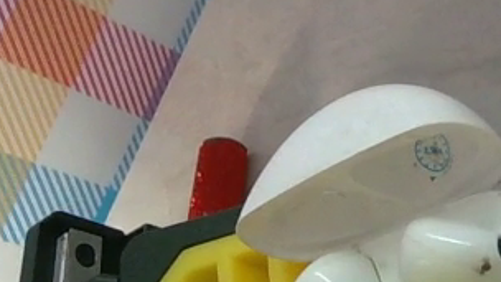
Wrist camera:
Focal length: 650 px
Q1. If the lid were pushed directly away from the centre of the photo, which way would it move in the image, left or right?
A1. Right

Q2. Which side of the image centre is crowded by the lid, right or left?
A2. Right

